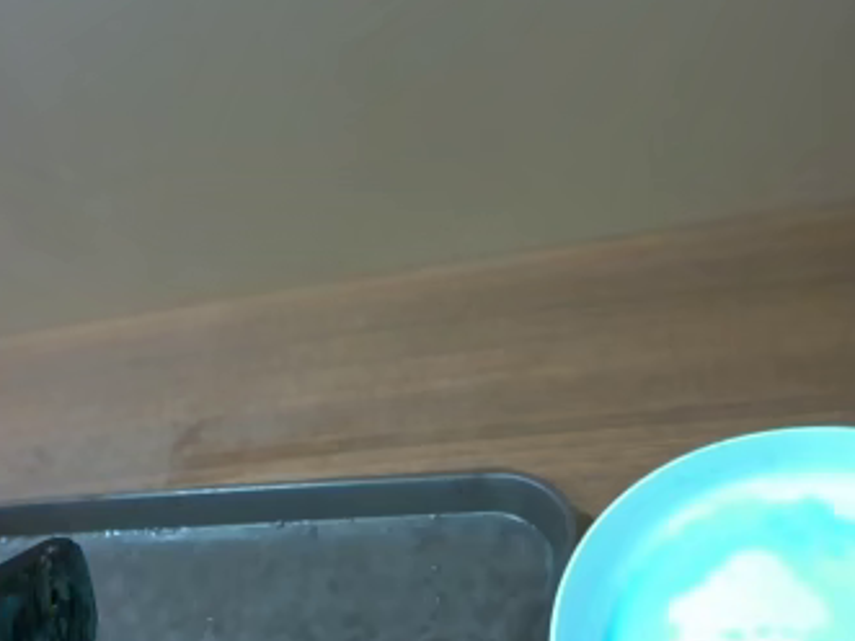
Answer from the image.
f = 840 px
Distance from the claw tips to the plate located at (737, 569) is estimated at 24.4 centimeters.
